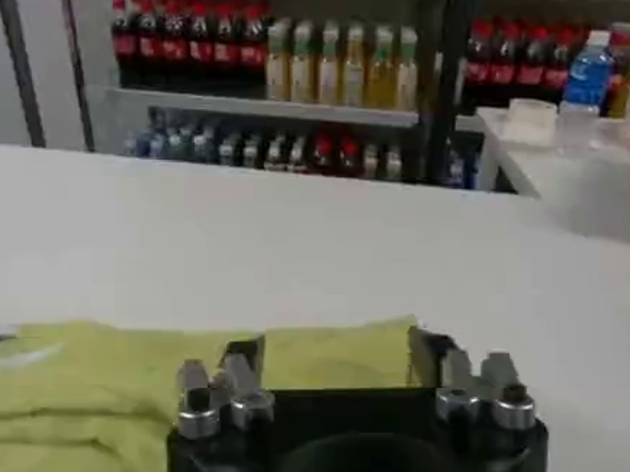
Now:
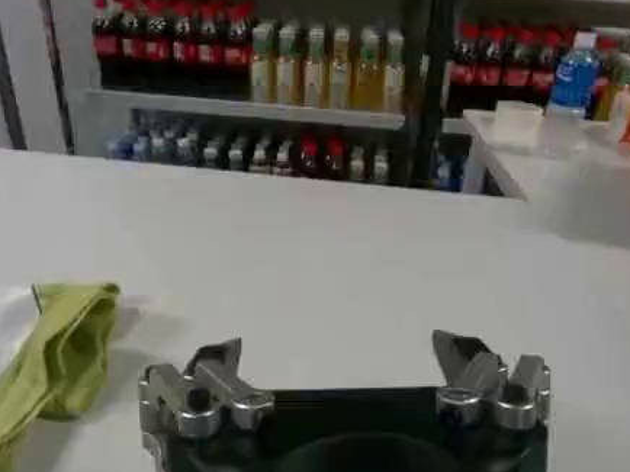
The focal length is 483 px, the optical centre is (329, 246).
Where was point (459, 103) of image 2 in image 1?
[472, 101]
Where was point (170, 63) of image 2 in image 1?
[187, 62]
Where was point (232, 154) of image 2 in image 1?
[247, 152]
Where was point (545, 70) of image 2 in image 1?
[559, 68]
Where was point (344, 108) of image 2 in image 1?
[358, 106]
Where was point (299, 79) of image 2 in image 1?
[314, 77]
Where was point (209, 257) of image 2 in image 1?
[229, 251]
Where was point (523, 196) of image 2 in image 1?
[536, 194]
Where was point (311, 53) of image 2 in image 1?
[325, 51]
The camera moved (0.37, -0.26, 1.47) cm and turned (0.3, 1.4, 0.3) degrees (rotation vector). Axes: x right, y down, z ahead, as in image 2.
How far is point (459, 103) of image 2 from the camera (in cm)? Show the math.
Match in image 1: (472, 101)
Lens distortion: small
Without the rotation = (472, 101) rotated by (-0.3, -1.4, -0.3) degrees = (458, 104)
Disparity in x = 458 - 459 = -1 px, too small to triangulate
Depth by eye ≈ 131.0 cm
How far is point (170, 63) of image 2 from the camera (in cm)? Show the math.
Match in image 1: (187, 62)
Lens distortion: small
Without the rotation = (187, 62) rotated by (-0.3, -1.4, -0.3) degrees = (173, 64)
Disparity in x = 173 - 170 = 3 px, too small to triangulate
Depth by eye ≈ 131.2 cm
